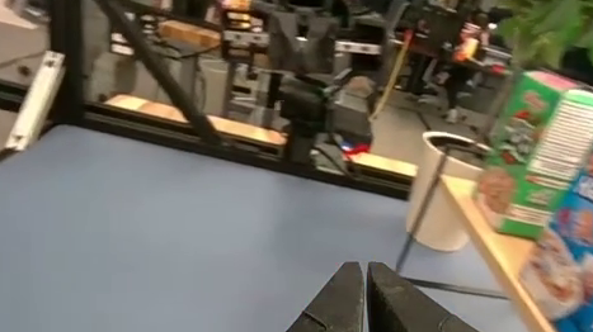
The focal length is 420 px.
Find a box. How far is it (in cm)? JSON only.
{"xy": [556, 114], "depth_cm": 29.8}
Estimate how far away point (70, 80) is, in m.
0.624
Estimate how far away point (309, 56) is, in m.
0.429
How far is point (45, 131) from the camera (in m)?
0.626
